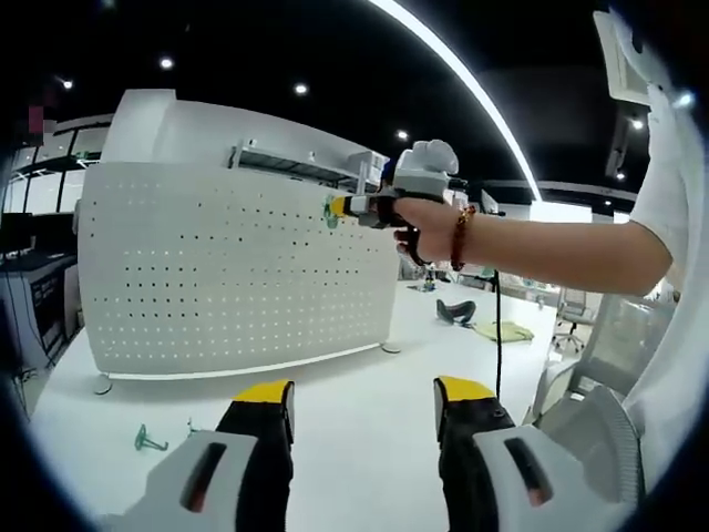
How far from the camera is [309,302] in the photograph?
463mm

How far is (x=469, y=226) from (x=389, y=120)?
360.9 centimetres

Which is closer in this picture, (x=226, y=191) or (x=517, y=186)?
(x=226, y=191)

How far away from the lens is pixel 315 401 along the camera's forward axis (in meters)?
0.352

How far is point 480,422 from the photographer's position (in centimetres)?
6.4

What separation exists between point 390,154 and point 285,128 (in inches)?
79.66

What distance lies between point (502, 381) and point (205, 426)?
598mm

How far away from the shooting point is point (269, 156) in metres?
2.028

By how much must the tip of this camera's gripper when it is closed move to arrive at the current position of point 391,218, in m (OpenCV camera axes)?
(0.043, -0.118, 0.169)

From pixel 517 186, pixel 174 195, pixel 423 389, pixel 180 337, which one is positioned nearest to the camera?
pixel 174 195

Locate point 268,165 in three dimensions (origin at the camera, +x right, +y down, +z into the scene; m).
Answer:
(-1.034, -1.193, 2.312)

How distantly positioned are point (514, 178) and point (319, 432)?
5649mm

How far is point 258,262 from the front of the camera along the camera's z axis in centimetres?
38.2

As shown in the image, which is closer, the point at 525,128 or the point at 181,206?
the point at 181,206

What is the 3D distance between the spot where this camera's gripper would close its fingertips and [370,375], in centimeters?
38.0

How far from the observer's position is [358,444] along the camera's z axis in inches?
10.35

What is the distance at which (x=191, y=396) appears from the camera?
273 millimetres

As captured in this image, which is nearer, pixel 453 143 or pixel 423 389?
pixel 423 389

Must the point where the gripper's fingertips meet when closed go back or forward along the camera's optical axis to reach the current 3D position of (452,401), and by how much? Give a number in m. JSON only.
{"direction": "back", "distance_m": 0.042}

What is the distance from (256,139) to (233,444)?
311.9 cm

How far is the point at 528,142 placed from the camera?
2.543 m

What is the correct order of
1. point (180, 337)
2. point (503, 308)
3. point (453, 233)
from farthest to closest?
1. point (503, 308)
2. point (180, 337)
3. point (453, 233)

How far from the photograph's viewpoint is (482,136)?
2.939m

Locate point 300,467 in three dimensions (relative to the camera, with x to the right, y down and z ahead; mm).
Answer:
(-73, 241, 207)

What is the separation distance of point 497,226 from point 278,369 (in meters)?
0.454

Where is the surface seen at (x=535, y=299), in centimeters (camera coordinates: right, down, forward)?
(238.9, 38.5, 252.7)

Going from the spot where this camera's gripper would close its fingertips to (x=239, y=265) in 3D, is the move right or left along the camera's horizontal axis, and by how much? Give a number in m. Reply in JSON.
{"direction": "left", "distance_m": 0.202}
